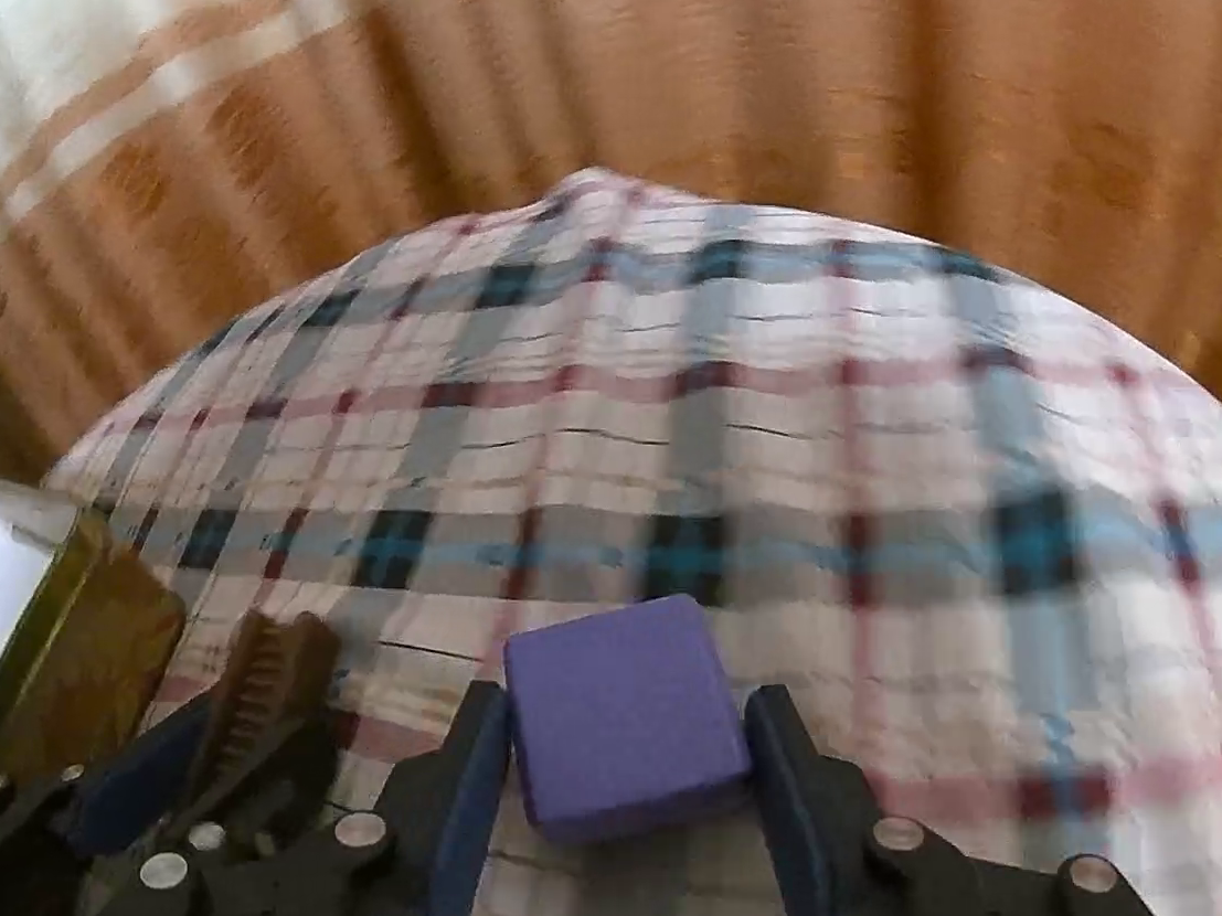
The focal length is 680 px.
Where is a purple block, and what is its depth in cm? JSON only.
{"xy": [625, 720], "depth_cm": 11.0}
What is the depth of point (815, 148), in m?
0.326
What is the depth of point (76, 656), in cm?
14.0
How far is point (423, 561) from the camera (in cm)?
17.0
